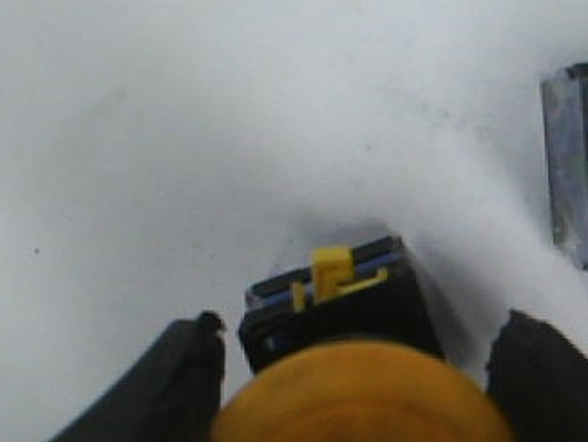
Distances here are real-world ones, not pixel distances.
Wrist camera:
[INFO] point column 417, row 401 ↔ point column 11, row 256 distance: 10.4 centimetres
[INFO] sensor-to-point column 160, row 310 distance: 17.5 centimetres
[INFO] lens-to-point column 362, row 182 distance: 17.2 centimetres
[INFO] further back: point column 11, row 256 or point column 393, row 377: Point column 11, row 256
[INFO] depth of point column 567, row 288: 17.5 centimetres
